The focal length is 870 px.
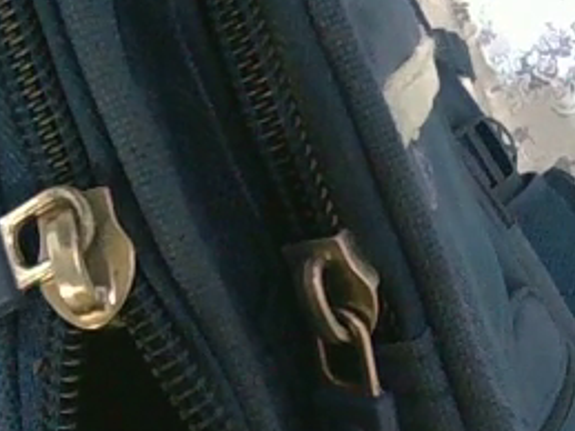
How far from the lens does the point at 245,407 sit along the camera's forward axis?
78 millimetres

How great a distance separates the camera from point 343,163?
0.298 feet

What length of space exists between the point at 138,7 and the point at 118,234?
31mm

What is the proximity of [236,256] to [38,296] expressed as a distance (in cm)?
2.1

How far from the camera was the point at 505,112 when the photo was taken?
493 millimetres

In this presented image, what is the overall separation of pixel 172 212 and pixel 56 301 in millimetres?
13

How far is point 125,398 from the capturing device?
0.085 m

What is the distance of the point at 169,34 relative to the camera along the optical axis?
0.315ft

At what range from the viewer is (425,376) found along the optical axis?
0.091m

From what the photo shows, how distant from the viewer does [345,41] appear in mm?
91

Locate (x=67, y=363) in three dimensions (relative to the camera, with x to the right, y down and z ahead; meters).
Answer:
(-0.020, 0.013, 0.079)

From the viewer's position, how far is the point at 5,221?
78 millimetres

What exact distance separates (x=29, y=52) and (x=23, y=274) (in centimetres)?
2.1

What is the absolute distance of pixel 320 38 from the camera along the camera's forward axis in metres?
0.091

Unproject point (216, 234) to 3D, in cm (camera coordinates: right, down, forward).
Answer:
(-0.7, 0.2, 8.9)

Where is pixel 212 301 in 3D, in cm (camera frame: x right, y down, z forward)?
(-0.7, 0.8, 7.9)
